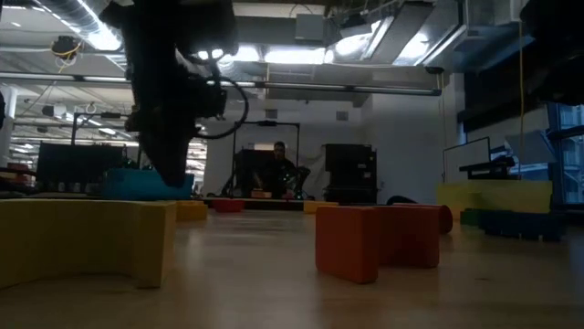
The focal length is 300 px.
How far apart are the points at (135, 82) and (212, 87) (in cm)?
8.7
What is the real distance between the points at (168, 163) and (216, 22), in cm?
16.7
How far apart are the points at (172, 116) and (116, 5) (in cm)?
17.3
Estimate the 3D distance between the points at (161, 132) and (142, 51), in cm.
9.6
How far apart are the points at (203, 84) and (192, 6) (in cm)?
8.7
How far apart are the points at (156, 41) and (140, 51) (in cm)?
2.0
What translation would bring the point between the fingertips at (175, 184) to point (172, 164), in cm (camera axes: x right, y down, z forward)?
0.7, -2.6, -2.7
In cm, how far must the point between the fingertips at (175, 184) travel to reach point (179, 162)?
3.8
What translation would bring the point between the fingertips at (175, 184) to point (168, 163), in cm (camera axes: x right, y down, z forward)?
0.4, -2.7, -3.1
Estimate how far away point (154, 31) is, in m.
0.33
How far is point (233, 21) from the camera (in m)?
0.36
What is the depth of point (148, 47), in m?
0.33
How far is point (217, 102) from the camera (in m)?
0.39
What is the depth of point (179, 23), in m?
0.32
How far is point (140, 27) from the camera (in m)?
0.33
